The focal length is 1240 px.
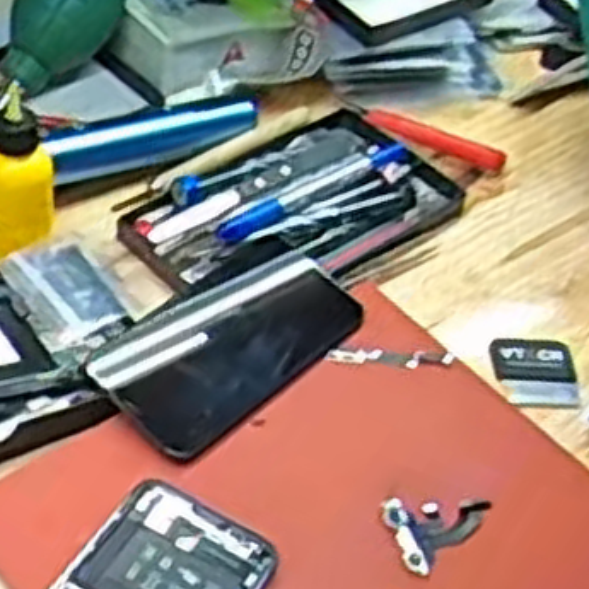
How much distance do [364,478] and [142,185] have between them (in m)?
0.220

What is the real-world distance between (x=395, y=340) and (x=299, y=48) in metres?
0.219

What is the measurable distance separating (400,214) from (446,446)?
0.158m

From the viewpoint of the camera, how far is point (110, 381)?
1.863 feet

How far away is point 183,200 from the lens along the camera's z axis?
2.199 ft

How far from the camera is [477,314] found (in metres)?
0.653

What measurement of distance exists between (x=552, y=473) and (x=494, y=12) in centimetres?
36.8

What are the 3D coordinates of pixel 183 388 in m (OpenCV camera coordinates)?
(-0.051, 0.043, 0.569)

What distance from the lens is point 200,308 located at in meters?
0.605

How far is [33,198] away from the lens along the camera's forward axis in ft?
2.004

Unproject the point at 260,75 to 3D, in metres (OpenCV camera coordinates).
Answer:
(-0.021, -0.131, 0.749)

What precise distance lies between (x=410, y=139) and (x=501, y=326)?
144mm

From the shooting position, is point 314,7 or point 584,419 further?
point 314,7

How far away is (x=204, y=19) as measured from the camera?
743 mm

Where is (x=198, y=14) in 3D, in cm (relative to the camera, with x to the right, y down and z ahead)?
(-5.7, -16.8, 74.4)

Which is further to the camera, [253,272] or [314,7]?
[314,7]

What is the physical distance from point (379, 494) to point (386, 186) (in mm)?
199

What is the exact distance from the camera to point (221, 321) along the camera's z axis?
59.9 cm

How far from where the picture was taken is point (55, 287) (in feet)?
1.977

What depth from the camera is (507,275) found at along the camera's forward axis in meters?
0.685
